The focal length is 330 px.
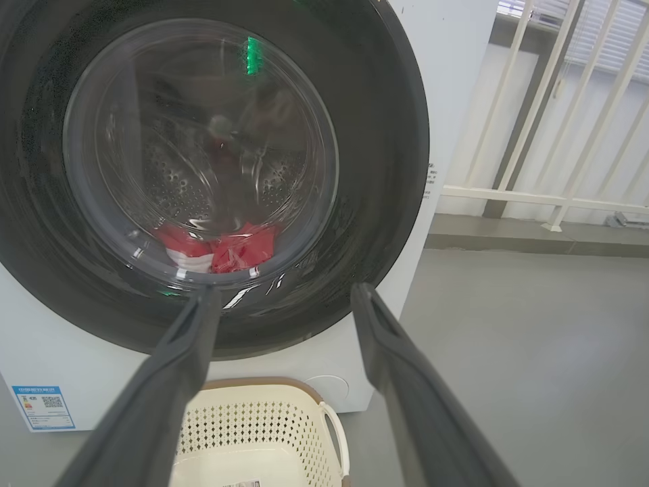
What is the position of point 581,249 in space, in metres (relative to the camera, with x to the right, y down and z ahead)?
(1.253, 0.033, 1.678)

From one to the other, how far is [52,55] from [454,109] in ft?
1.363

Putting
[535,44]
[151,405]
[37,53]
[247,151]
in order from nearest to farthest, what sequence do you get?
[151,405] < [37,53] < [247,151] < [535,44]

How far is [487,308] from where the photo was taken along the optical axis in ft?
3.658

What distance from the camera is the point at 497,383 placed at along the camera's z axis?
0.810 metres

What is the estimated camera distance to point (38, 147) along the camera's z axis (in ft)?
1.019

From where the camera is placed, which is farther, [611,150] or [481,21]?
[611,150]

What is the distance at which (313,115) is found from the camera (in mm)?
388

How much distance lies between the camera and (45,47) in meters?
0.266

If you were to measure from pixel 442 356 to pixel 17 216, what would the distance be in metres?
0.897

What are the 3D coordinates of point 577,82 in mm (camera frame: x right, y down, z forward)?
(1112, -707, 1527)

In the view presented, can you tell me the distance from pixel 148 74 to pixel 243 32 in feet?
0.368

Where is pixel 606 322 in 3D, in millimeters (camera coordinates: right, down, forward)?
(949, 269, 1144)

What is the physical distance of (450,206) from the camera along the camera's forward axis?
1755 millimetres

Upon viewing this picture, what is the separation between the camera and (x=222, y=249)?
1.546ft

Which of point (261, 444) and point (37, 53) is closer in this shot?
point (37, 53)

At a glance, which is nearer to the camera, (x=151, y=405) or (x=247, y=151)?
(x=151, y=405)

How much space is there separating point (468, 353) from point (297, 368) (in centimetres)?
56.3

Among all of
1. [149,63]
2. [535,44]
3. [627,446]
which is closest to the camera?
[149,63]

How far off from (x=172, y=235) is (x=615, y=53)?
194.4 centimetres

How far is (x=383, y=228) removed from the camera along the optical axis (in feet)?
1.339

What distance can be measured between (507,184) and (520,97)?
1.306 feet

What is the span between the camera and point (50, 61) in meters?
0.276
